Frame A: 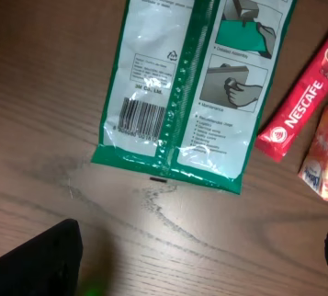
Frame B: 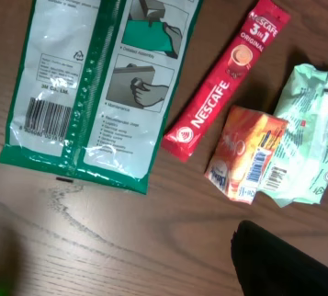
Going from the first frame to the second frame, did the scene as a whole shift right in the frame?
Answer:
No.
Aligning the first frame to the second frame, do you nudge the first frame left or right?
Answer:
Left.
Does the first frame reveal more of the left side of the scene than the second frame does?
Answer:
Yes.
